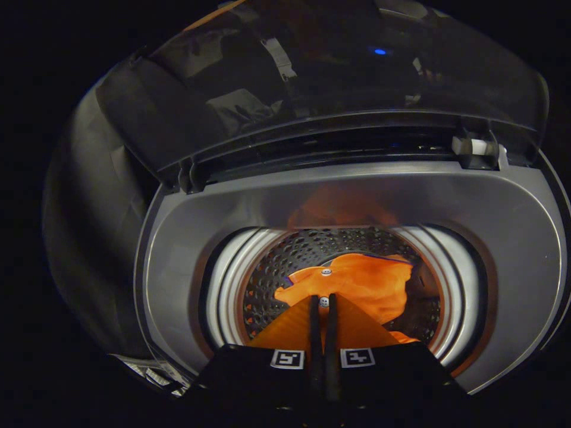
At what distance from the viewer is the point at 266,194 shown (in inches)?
5.37

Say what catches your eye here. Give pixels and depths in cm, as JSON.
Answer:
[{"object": "washing machine", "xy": [353, 196], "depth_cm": 11.5}]

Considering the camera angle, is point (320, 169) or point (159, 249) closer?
point (320, 169)

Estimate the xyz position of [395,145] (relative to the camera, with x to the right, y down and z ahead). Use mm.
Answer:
(64, -49, 97)

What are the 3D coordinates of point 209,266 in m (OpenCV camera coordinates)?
(-0.090, 0.066, 0.207)

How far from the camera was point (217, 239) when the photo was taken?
8.12 inches

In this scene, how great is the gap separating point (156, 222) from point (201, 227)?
56 mm

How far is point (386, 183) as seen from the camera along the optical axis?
9.8 centimetres

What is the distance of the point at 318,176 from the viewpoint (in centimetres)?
11.2

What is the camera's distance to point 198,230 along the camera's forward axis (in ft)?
0.625

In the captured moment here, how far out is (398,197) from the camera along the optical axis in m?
0.103

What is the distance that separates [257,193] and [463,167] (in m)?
0.134

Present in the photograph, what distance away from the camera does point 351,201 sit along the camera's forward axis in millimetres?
119

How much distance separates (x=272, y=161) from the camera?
13.7 cm

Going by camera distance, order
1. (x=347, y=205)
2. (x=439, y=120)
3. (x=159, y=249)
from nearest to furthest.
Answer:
1. (x=439, y=120)
2. (x=347, y=205)
3. (x=159, y=249)

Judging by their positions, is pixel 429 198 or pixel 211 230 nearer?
pixel 429 198

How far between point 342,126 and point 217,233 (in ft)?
0.546

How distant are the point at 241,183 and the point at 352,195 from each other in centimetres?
7.9
